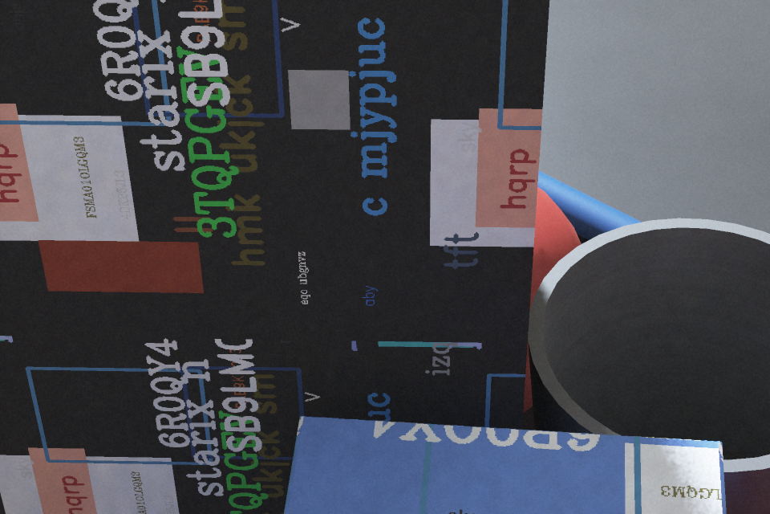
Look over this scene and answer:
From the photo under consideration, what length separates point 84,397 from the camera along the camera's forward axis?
1.098ft

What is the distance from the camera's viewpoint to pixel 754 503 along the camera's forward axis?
34.1 cm

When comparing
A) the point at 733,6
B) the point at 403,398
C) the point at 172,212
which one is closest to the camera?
the point at 172,212

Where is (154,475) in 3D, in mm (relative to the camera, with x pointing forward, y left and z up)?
(350, 46, -43)

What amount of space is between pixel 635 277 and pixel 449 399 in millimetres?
74

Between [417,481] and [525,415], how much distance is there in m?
0.188

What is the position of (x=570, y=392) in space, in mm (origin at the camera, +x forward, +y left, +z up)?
(395, -41, -30)

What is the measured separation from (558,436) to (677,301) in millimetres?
92

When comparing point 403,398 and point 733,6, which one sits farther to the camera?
point 733,6

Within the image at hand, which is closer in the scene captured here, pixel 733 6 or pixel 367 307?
pixel 367 307

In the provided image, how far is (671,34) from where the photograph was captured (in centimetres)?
61.5

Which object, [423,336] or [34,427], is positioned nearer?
[423,336]

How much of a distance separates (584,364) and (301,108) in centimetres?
13.3

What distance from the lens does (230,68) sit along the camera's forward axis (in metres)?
0.279

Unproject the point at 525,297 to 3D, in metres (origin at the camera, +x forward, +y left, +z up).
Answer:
(0.312, -0.025, -0.007)

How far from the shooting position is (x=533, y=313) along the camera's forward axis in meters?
0.363

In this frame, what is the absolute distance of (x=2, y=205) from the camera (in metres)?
0.301

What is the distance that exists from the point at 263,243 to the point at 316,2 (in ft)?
0.170

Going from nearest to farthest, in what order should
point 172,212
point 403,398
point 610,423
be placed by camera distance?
point 172,212 → point 403,398 → point 610,423

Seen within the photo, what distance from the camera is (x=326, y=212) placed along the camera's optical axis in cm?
30.0

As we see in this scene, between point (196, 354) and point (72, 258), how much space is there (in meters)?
0.031

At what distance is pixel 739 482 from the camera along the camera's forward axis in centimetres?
33.5

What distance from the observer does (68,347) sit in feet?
1.066
